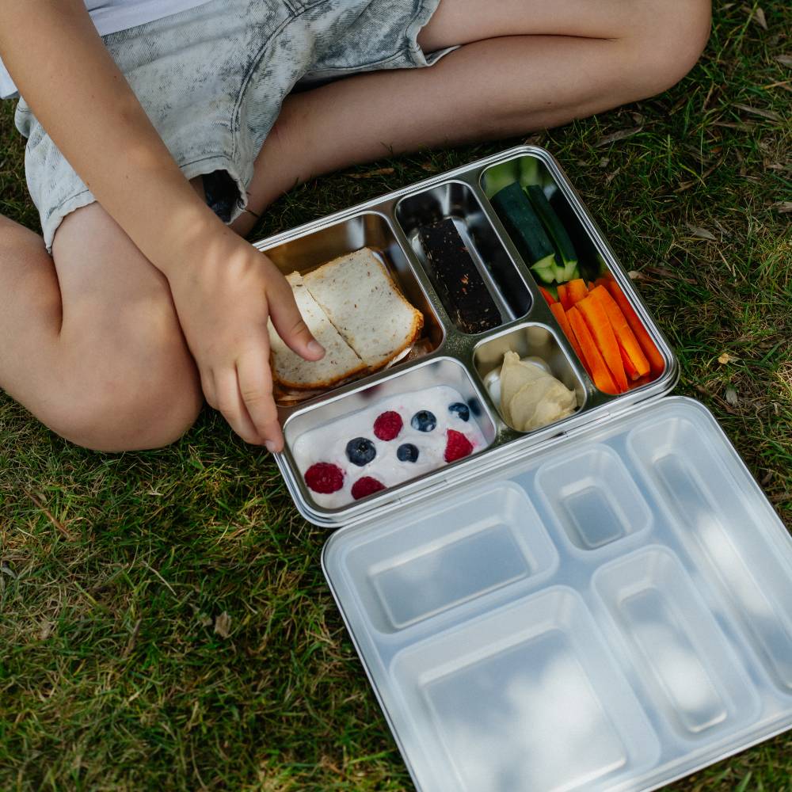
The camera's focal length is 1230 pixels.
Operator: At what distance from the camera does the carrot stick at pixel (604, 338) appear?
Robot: ~82.5 centimeters
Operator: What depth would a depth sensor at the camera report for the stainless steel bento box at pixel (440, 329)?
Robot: ~82.9 centimeters
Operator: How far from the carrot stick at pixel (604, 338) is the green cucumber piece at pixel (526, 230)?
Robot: ~9.7 centimeters
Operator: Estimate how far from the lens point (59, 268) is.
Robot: ~79.3 centimeters
